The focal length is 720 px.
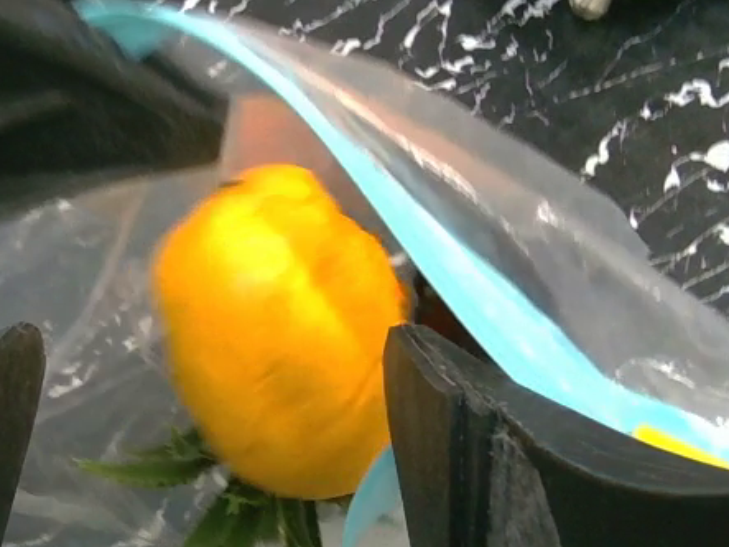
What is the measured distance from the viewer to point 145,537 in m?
0.370

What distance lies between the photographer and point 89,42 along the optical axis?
0.359 feet

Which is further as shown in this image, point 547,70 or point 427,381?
point 547,70

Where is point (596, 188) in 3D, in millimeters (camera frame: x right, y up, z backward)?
(125, 47, -416)

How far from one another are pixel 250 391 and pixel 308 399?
0.043 feet

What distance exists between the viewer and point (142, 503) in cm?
37.8

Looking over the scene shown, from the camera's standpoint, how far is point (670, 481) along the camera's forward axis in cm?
6.8

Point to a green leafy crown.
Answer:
[241, 536]

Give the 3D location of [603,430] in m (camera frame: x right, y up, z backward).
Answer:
(0.029, -0.019, -0.094)

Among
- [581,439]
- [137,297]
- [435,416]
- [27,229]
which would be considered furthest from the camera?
[27,229]

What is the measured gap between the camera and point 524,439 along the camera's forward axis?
0.287 ft

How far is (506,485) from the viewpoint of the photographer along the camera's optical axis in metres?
0.089

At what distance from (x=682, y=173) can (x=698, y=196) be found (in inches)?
0.62

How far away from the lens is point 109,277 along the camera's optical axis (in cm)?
43.7

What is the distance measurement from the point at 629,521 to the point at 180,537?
34.7cm

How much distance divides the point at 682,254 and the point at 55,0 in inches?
14.09

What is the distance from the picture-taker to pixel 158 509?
0.375 m

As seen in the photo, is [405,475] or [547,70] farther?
[547,70]
